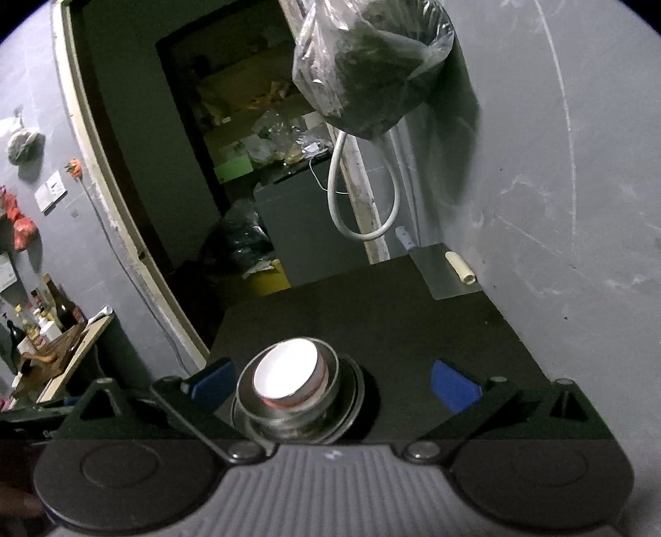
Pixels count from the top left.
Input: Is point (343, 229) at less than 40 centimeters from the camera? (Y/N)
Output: N
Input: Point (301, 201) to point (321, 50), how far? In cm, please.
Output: about 86.7 centimeters
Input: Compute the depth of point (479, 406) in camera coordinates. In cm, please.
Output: about 7.1 centimeters
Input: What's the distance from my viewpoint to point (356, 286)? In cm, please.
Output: about 56.6 centimeters
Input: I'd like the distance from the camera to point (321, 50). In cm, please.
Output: about 29.5 centimeters
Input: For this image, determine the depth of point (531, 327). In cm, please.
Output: about 30.1 centimeters
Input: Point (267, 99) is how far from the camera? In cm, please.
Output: about 167.5 centimeters
